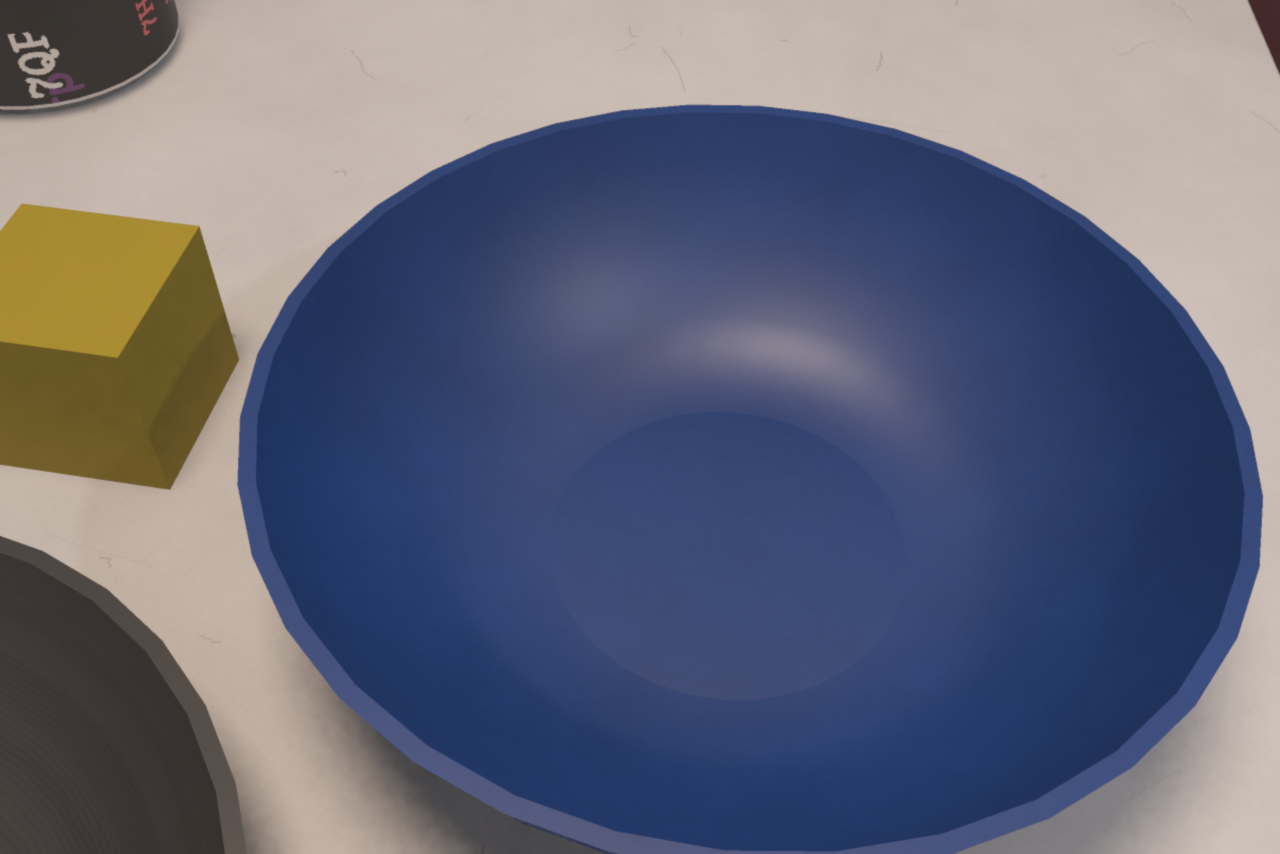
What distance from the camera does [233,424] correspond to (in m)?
0.288

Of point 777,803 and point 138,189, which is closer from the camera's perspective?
point 777,803

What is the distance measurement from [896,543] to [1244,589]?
0.074 meters

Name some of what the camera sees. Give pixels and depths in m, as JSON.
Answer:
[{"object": "cube", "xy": [107, 344], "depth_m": 0.248}]

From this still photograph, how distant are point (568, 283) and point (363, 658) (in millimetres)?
111

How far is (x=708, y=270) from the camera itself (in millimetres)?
297

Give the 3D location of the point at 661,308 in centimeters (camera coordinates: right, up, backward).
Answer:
(0.5, 2.7, -29.6)

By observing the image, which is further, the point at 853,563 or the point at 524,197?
the point at 524,197

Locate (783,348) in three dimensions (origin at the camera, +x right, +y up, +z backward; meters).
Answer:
(0.033, 0.018, -0.295)

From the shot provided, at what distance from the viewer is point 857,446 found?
0.281 m

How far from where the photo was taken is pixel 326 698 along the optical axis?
24.3 cm

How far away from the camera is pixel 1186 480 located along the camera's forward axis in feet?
0.765

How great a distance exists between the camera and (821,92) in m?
0.379

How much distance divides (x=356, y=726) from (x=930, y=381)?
14.0cm

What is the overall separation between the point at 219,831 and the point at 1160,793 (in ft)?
0.529

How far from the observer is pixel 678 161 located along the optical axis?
292mm

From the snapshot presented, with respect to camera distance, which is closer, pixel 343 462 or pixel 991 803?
pixel 991 803

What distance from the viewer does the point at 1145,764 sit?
0.237m
